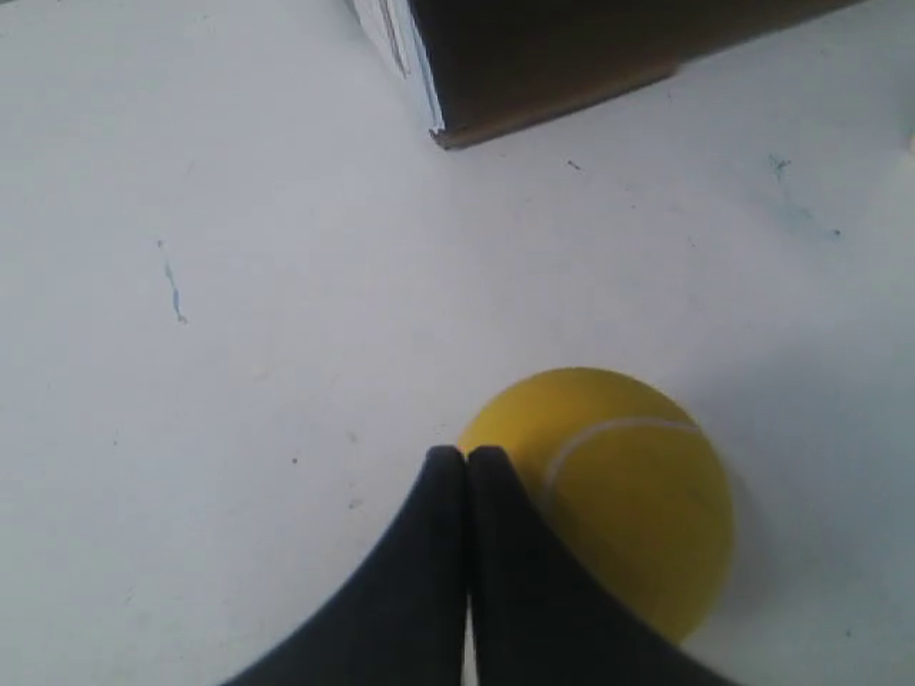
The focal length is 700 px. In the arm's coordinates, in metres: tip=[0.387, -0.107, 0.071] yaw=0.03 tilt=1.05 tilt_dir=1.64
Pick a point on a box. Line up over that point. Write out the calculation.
Box: pixel (488, 67)
Where the gripper would land: (479, 616)
Offset right in the image ≈ 0.009 m
Offset up in the image ≈ 0.192 m
Image right, in the arm's axes = (cos(yaw), sin(yaw)) = (cos(0.03), sin(0.03)) = (1.000, 0.030)
Image up, in the arm's axes = (-sin(yaw), cos(yaw)) = (-0.030, 1.000)
Move = offset right × image right + offset up × image up = 0.009 × (1.000, 0.030) + 0.192 × (-0.030, 1.000) = (0.003, 0.192) m
New position = tip + move = (0.387, -0.107) + (0.003, 0.192) = (0.390, 0.085) m
Distance to move = √(0.003² + 0.192²) = 0.192 m
Already lined up (within 0.02 m)? 0.192 ≥ 0.02, so no
